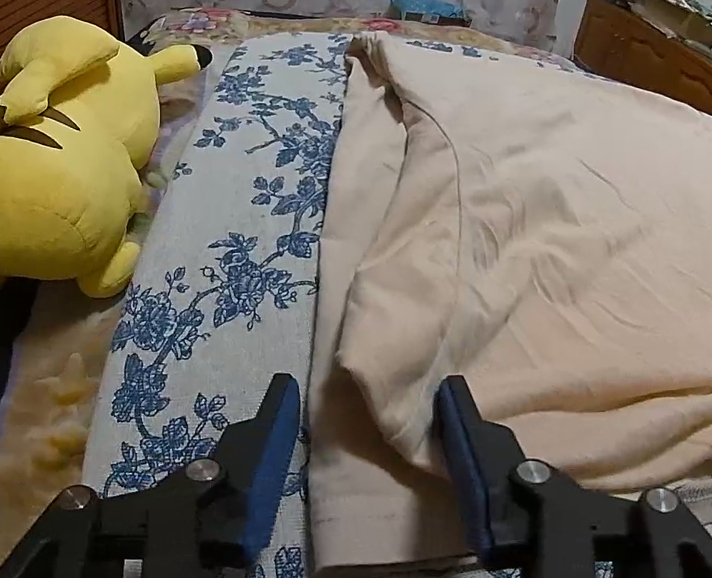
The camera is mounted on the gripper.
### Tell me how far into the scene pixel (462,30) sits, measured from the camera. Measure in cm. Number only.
130.1

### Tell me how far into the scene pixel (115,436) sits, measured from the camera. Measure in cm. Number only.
10.9

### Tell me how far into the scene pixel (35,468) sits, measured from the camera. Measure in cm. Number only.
29.2

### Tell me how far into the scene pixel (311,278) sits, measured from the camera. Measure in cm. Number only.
15.5

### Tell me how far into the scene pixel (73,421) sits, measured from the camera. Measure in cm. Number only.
32.7

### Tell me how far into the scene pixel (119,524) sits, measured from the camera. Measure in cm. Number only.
6.6

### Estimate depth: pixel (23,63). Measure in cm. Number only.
33.5

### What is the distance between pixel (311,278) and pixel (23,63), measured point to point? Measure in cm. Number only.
46.2

